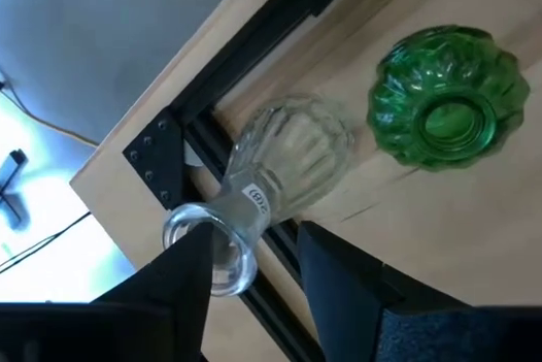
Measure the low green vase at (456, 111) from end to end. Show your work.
Physical span ~ 6.0 cm
Opposite edges: (391, 49), (494, 147)
Apparent span = sqrt((494 - 391)**2 + (147 - 49)**2) = 142 px
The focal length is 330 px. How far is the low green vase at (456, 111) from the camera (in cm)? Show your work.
Distance = focal length * physical span / apparent span = 330 * 6.0 / 142 = 13.9 cm
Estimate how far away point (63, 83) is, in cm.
147.2
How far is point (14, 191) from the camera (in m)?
1.925
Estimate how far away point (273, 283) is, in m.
0.273
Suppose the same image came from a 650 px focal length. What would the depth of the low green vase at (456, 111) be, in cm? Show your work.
Distance = focal length * physical span / apparent span = 650 * 6.0 / 142 = 27.5 cm
